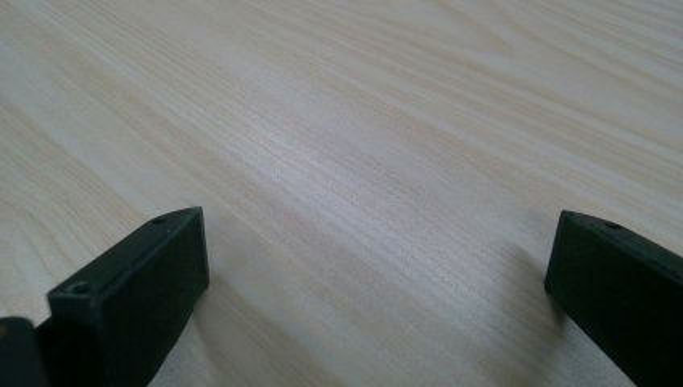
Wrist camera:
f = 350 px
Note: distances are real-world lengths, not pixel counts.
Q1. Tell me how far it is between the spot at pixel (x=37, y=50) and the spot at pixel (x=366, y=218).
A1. It comes to 0.149 m.

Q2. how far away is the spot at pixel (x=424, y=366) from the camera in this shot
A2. It's 0.090 m away.

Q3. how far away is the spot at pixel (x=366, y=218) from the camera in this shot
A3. 0.108 m, roughly.

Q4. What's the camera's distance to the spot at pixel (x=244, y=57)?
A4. The spot at pixel (x=244, y=57) sits about 0.137 m away.

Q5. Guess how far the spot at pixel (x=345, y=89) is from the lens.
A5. I'd estimate 0.130 m.

